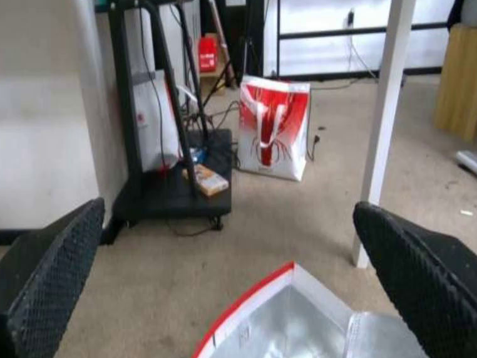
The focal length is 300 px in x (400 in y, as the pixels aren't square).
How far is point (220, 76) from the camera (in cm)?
223.2
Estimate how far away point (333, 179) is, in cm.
125.2
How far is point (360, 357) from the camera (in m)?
0.333
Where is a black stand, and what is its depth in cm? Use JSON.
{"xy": [154, 194], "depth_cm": 108.0}
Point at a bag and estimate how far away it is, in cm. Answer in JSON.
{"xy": [273, 119], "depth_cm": 119.7}
